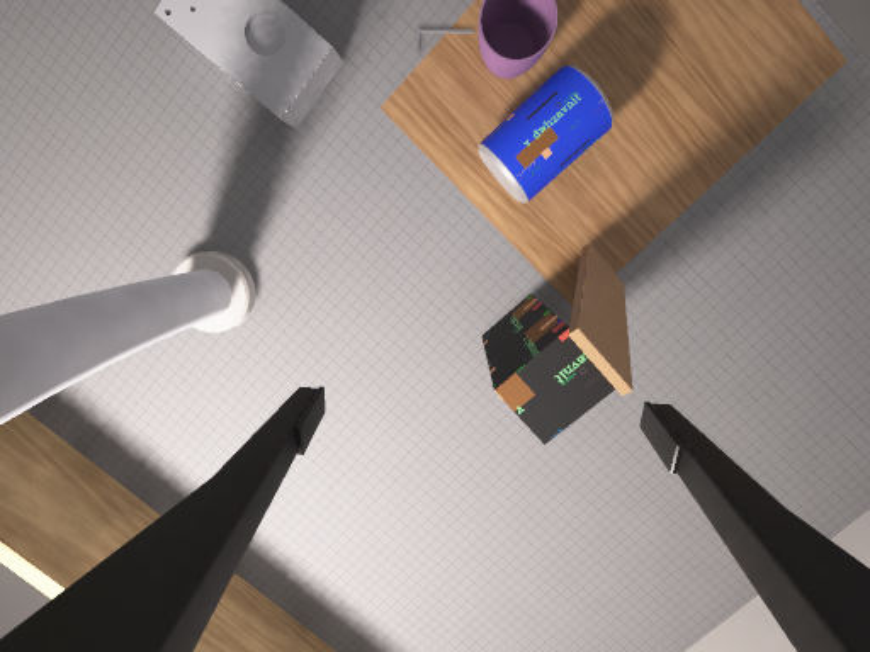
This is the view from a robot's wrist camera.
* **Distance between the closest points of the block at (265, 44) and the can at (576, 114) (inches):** 6 in
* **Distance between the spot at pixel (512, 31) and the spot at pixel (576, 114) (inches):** 5 in
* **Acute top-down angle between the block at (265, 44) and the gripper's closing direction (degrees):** 38 deg
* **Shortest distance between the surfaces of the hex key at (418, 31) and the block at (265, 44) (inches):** 3 in
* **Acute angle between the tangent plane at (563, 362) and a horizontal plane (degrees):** 0 deg
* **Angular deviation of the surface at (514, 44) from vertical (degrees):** 90 deg
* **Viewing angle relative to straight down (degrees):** 12 deg
